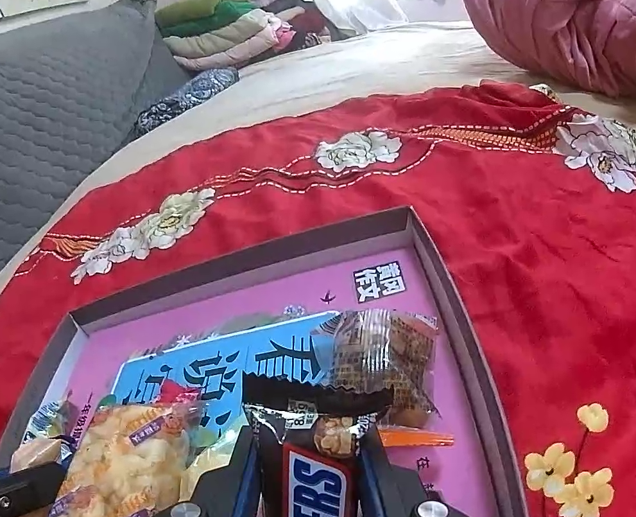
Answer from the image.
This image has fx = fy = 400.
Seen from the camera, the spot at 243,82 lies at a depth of 1.222 metres.
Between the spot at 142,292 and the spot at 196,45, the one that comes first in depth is the spot at 142,292.
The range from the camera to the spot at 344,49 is 1.204 metres.
